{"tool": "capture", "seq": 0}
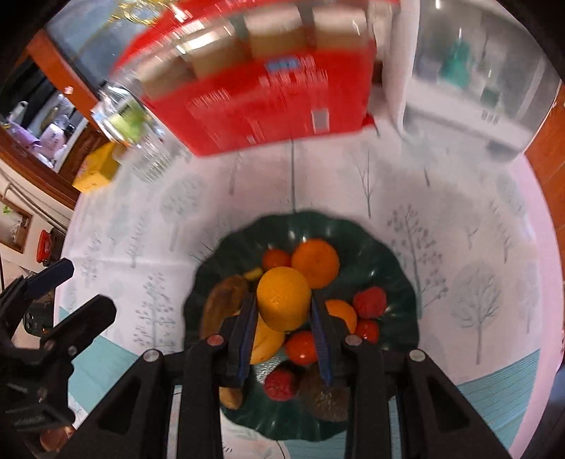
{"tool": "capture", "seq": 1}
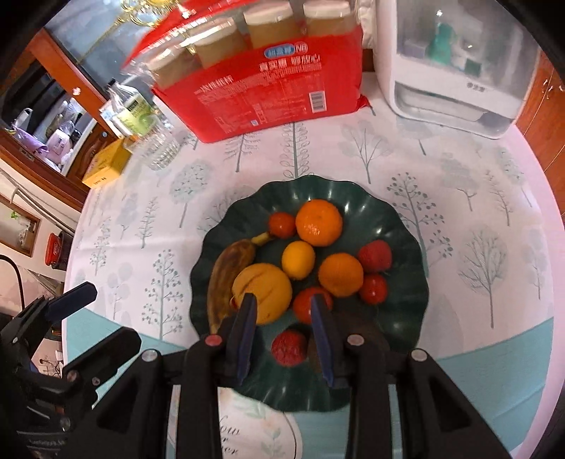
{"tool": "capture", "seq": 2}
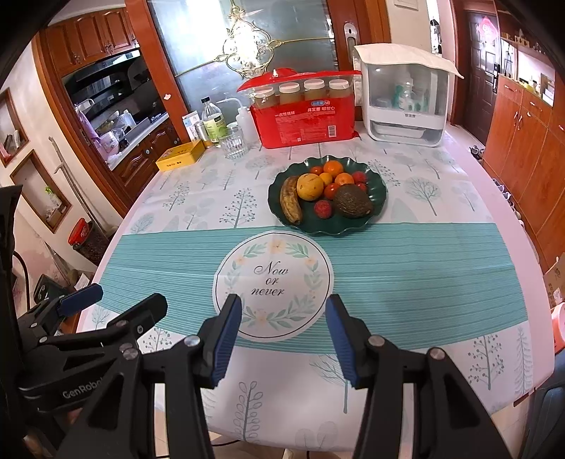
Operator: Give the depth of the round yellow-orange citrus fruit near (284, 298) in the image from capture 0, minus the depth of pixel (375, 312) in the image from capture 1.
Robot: -0.072 m.
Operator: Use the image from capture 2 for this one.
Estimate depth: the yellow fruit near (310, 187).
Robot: About 0.392 m.
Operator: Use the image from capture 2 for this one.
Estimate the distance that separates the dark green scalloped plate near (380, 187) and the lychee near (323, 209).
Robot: About 0.135 m.
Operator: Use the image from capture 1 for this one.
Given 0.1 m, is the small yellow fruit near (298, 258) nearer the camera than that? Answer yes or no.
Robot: No.
